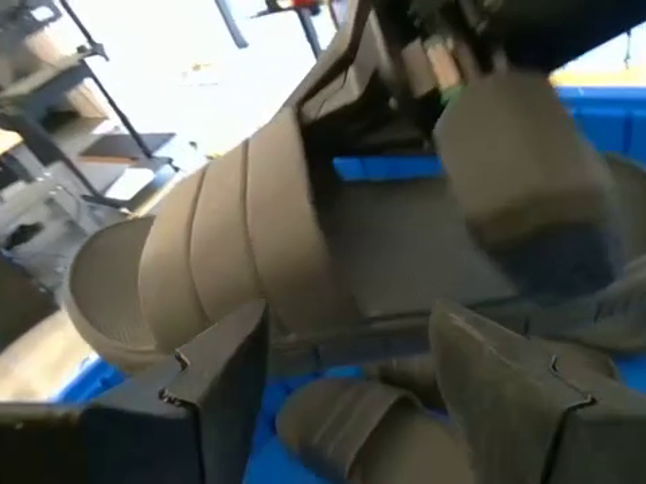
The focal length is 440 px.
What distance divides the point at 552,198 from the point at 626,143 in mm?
281

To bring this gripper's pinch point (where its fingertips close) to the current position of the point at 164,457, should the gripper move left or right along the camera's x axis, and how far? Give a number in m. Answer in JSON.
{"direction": "left", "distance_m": 0.024}

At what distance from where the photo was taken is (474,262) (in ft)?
0.582

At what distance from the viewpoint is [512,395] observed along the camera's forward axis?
0.229 feet

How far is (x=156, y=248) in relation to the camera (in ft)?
0.509

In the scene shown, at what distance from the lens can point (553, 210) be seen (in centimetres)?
9.4

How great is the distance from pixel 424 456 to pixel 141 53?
5.297 m

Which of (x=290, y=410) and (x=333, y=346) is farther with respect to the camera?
(x=290, y=410)

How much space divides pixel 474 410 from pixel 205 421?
0.166 feet

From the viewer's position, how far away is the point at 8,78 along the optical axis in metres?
2.699

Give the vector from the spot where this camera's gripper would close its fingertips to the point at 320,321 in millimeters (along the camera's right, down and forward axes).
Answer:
(-7, 7, 38)

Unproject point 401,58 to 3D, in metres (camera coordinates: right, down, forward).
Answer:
(0.028, -0.066, 0.156)

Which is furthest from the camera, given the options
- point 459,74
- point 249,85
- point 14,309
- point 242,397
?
point 249,85

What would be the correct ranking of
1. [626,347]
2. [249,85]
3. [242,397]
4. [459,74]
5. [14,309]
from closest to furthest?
[242,397], [459,74], [626,347], [14,309], [249,85]

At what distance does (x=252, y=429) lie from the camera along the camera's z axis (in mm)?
90

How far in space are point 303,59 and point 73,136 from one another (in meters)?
2.795

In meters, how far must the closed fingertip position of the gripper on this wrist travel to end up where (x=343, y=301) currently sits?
0.035

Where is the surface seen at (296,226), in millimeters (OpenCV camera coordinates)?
(-8, -5, 138)

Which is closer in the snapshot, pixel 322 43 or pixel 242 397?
pixel 242 397

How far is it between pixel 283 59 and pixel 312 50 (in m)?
1.541

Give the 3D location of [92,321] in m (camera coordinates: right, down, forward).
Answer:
(-0.091, 0.032, 0.168)

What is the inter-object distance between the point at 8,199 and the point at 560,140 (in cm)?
302.7

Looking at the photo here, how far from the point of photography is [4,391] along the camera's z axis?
79.76 inches

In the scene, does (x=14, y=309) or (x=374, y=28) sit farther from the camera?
(x=14, y=309)

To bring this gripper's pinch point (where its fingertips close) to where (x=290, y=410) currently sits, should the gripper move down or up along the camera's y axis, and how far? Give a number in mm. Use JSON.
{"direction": "down", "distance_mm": 138}

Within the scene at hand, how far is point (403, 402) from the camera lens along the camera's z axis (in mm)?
363

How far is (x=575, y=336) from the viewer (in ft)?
1.188
